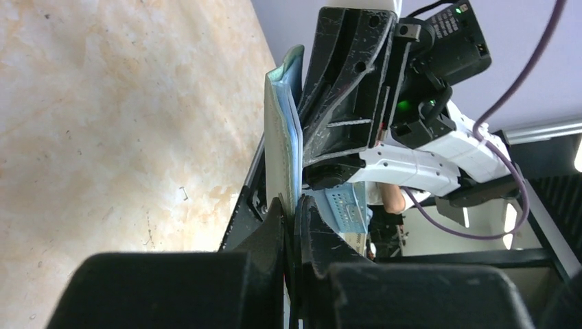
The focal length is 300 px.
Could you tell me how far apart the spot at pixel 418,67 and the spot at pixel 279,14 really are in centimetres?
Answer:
44.3
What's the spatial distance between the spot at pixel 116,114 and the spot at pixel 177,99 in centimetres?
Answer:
8.4
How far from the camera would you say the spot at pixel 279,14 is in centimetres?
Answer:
62.7
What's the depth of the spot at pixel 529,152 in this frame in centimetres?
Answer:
83.9
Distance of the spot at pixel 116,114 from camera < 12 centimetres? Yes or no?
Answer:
No
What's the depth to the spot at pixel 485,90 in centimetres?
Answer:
67.1
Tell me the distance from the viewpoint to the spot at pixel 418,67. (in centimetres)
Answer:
27.7
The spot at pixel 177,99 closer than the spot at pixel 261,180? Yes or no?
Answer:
Yes
